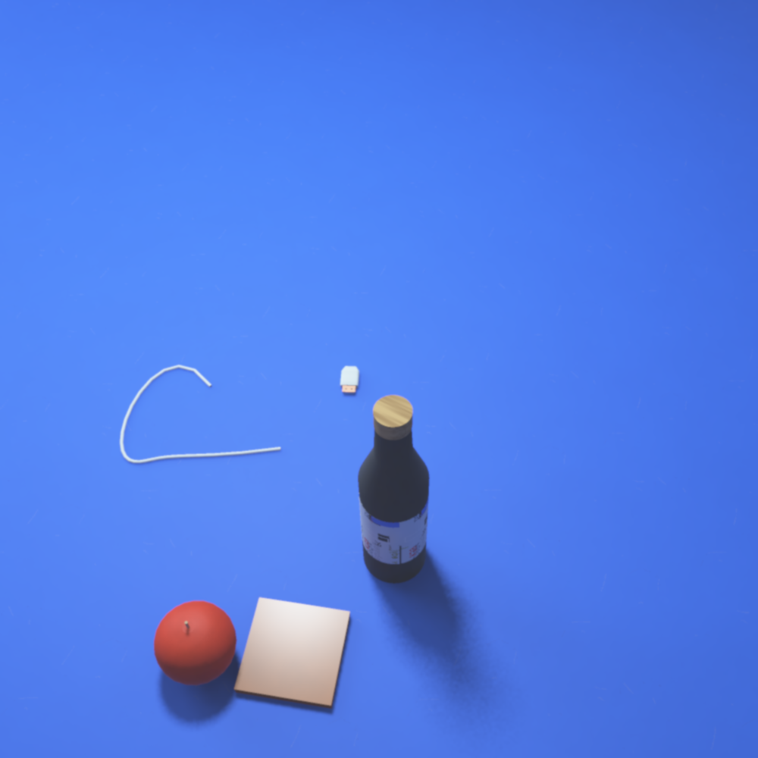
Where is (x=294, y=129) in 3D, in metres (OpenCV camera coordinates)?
(-0.123, -0.363, 1.255)

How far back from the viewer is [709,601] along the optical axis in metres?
0.790

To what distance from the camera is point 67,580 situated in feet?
2.677

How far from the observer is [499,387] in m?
0.951

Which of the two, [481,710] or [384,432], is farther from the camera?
[481,710]

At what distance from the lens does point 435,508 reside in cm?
85.7

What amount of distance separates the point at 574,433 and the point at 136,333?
51.5 centimetres

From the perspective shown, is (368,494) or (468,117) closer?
(368,494)

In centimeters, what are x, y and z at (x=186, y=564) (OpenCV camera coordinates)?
(-18.4, 17.7, 82.4)

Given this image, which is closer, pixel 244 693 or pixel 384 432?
pixel 384 432

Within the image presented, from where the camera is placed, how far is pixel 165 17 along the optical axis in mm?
1463

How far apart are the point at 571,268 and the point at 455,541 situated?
40.9cm

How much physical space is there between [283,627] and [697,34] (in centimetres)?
116.7

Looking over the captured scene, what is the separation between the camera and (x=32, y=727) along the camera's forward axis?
73.2 centimetres

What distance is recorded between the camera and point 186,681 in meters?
0.719

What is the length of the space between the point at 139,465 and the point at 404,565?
0.305 metres

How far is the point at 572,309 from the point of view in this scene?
1022mm

